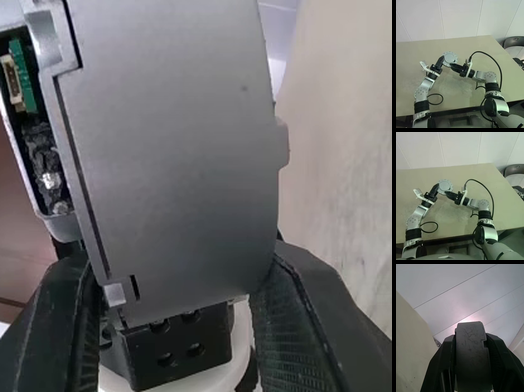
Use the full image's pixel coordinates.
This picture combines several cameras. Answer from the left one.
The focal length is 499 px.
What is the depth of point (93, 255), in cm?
7.7
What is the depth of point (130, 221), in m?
0.076
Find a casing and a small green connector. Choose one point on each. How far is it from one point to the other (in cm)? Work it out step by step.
Casing: at (160, 101), depth ≈ 7.1 cm
Small green connector: at (15, 68), depth ≈ 9.0 cm
Gap in the image plane ≈ 2.7 cm
Depth gap = 9.0 − 7.1 = 1.9 cm
Straight-line distance = √(gap in the image plane² + depth gap²) = √(2.7² + 1.9²) = 3.3 cm
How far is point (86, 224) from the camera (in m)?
0.075
